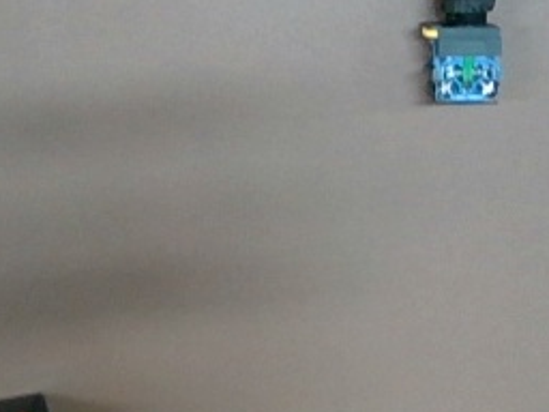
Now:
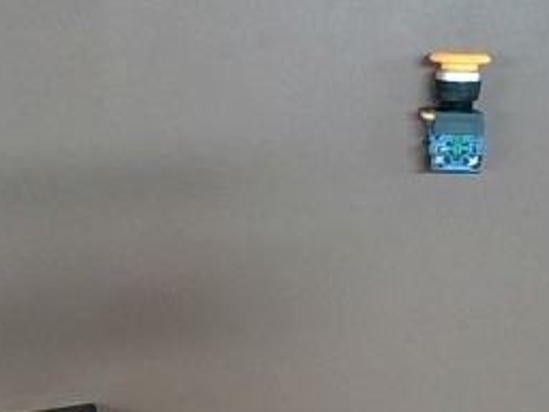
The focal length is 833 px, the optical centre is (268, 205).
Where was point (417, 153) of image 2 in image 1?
[418, 81]
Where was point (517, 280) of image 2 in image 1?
[544, 232]
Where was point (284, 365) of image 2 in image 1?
[264, 342]
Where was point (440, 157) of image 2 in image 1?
[447, 85]
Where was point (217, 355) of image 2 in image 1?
[184, 332]
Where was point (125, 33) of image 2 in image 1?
out of view
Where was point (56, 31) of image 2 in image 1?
out of view
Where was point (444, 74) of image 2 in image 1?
out of view
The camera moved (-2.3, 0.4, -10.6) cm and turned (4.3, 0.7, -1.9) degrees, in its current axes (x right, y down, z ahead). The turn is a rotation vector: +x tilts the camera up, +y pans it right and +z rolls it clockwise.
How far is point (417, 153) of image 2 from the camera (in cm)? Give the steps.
Same point in image 1: (418, 81)
Lens distortion: small
With the camera's turn undone = (418, 81) rotated by (-4.3, -0.7, 1.9) degrees = (409, 149)
Parallax in x = 409 - 417 = -8 px, too small to triangulate
Depth: about 57.0 cm
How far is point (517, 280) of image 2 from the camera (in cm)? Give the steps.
Same point in image 1: (544, 232)
Lens distortion: small
With the camera's turn undone = (544, 232) rotated by (-4.3, -0.7, 1.9) degrees = (532, 304)
Parallax in y = 304 - 280 = 24 px
Pixels from centre = 304 - 205 = 99 px
Depth = (focal length * move down - pixels from centre * move ahead) / parallax = (833 * 0.4 - 99 * (-10.6)) / 24 = (333.2 - (-1049.4)) / 24 = 1382.6 / 24 = 57.6 cm
